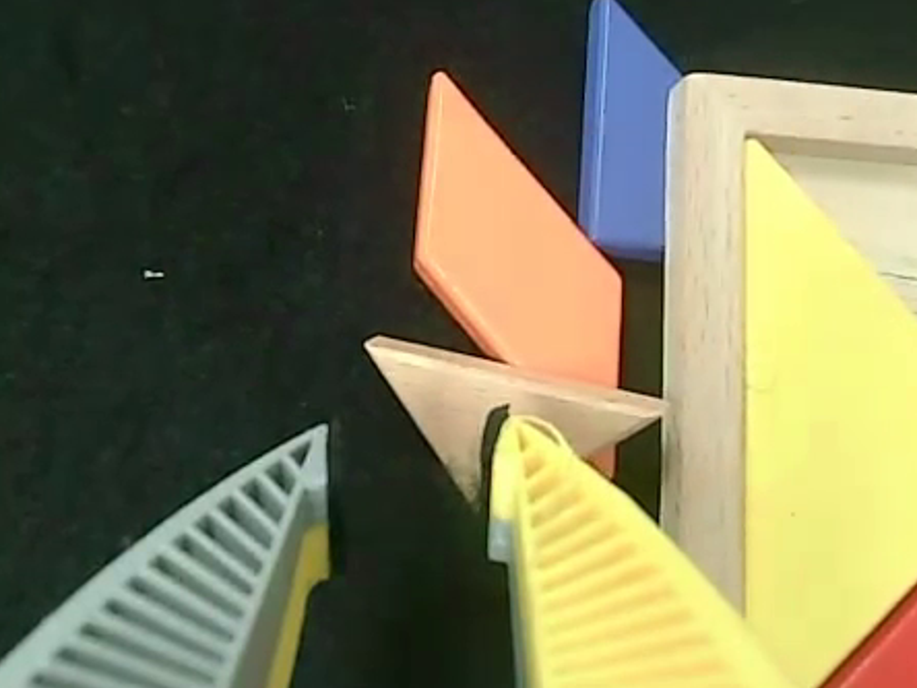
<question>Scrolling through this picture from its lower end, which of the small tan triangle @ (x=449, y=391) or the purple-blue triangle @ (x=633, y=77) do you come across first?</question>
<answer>the small tan triangle</answer>
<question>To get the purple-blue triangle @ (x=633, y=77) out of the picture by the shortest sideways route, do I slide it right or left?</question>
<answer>right</answer>
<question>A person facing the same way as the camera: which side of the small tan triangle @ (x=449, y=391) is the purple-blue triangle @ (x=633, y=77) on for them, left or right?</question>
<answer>right</answer>
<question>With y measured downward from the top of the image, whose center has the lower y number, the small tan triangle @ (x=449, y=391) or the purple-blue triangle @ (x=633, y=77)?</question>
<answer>the purple-blue triangle</answer>
